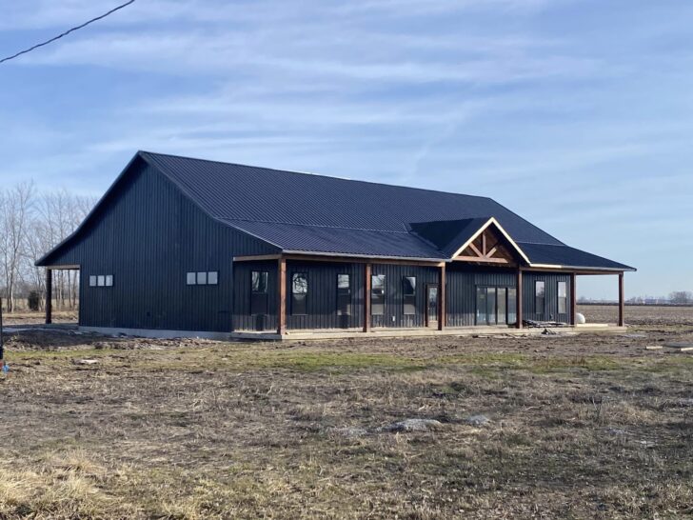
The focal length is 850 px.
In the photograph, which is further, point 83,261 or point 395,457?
point 83,261

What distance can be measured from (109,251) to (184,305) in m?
5.71

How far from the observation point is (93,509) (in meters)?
6.13

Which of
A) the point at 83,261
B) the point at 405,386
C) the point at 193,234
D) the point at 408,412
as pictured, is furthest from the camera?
the point at 83,261

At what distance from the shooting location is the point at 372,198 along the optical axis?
124 ft

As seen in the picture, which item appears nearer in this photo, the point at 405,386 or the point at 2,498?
the point at 2,498

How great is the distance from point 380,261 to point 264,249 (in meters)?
4.71

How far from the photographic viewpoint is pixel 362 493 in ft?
22.2

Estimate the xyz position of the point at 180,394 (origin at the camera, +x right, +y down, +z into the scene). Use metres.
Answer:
(-2.48, 2.01, 12.64)

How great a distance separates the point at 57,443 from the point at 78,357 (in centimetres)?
1137

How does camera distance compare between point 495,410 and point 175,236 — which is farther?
point 175,236

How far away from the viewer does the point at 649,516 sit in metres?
6.03

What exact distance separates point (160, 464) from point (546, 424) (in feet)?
14.8

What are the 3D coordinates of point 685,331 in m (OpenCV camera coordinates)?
(14.17, 3.00, 35.31)

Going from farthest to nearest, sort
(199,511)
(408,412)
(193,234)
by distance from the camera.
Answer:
1. (193,234)
2. (408,412)
3. (199,511)

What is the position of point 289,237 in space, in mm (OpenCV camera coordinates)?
(-1867, -737, 27875)

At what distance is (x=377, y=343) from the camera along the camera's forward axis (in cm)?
2562

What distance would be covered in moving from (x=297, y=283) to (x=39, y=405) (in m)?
18.2

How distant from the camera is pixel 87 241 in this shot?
115ft

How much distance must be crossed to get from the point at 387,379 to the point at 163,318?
18.0 metres

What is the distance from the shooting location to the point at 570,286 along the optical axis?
40781 millimetres

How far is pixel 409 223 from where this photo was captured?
36344mm

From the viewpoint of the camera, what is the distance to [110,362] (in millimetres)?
18422
